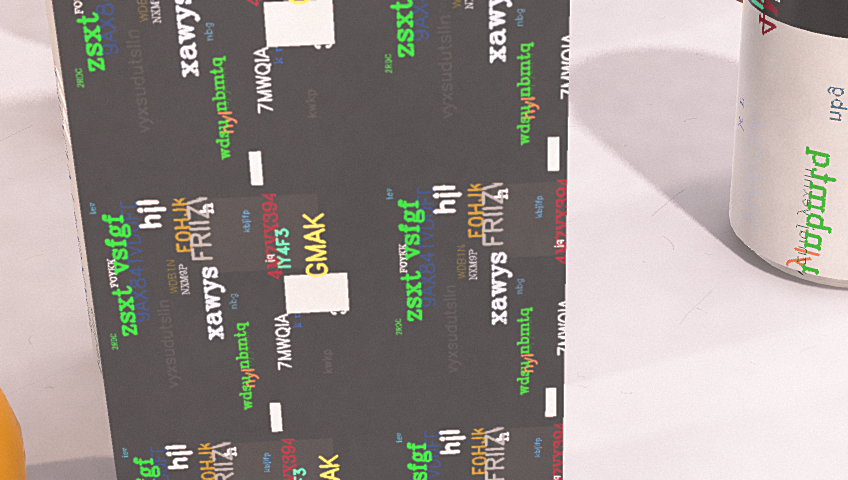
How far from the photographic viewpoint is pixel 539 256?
342 mm

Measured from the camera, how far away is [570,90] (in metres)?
0.665

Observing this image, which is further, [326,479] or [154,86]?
[326,479]

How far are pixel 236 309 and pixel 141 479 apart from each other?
0.153ft

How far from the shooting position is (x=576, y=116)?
64.3cm

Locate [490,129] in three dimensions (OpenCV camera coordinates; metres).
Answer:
(0.013, -0.021, 0.328)

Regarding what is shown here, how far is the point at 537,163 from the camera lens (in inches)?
13.07

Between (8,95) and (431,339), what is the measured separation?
373mm

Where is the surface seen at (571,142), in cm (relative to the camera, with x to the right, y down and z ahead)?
(5.4, -3.5, 62.3)

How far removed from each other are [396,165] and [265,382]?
0.056m

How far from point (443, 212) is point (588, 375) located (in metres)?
0.161

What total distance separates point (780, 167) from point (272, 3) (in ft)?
0.793

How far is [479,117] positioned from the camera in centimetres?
32.7

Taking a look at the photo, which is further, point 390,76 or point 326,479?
point 326,479

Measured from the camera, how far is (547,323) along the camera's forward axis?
1.146 feet

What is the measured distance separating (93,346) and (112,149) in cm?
18.7

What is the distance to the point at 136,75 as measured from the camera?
1.045 ft

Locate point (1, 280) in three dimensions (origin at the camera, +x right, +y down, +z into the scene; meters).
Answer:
(-0.134, 0.013, 0.543)

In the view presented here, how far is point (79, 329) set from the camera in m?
0.515

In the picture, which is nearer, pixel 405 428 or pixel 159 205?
pixel 159 205

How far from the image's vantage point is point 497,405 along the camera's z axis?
1.175ft
